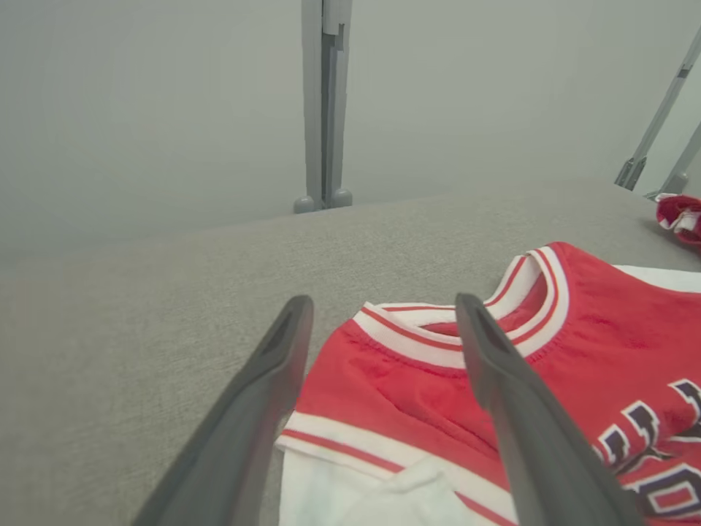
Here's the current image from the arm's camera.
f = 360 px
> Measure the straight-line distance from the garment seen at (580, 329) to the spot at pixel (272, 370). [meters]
0.185 meters
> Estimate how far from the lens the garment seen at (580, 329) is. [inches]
7.5 inches
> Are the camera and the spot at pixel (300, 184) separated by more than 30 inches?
nope
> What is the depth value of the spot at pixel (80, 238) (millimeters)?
532 millimeters
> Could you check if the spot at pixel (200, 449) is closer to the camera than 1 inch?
nope
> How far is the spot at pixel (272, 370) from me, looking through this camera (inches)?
3.1 inches
